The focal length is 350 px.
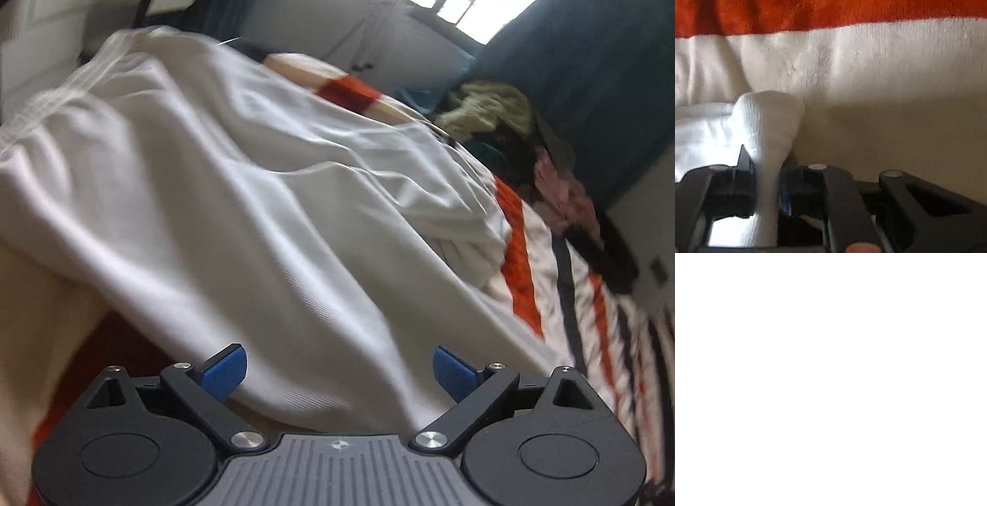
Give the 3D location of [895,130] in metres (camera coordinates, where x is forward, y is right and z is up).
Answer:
(0.164, 0.031, -0.002)

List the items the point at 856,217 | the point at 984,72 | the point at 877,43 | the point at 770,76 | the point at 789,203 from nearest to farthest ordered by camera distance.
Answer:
the point at 856,217
the point at 789,203
the point at 984,72
the point at 877,43
the point at 770,76

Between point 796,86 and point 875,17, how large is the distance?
6.5 centimetres

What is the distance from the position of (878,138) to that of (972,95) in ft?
0.169

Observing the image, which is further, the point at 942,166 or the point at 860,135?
the point at 860,135

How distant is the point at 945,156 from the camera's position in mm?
144

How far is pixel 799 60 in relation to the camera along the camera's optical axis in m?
0.213

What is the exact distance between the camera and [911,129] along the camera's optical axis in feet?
0.518

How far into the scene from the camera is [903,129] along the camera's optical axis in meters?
0.160

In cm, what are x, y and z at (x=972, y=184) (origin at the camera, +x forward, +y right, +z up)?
(13.4, 5.8, -2.5)

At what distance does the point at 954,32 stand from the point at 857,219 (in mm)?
105

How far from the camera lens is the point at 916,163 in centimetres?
15.4

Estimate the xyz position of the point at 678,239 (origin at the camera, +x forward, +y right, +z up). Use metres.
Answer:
(0.061, -0.029, -0.023)

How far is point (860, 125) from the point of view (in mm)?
178

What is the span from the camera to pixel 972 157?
13.5 cm

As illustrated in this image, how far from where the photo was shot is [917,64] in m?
0.158

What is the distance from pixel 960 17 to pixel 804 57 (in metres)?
0.101

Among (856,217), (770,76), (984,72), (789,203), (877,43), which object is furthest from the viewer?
(770,76)

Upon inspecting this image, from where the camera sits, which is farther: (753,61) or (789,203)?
(753,61)

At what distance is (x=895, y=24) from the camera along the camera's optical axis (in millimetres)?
167

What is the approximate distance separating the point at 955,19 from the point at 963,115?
0.042 meters

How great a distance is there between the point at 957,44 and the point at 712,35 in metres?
0.214

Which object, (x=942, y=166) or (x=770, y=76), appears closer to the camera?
(x=942, y=166)
